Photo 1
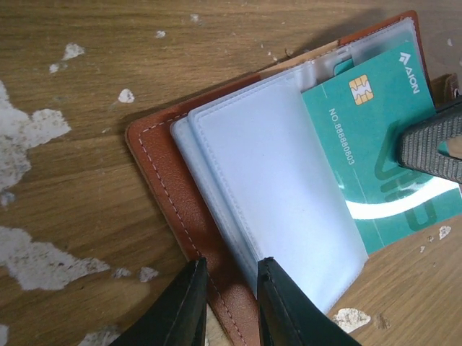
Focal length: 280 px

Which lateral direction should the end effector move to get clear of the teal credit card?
left
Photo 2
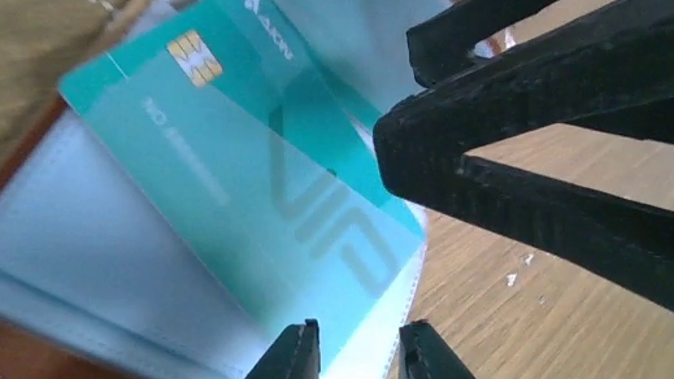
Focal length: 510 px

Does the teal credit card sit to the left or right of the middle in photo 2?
left
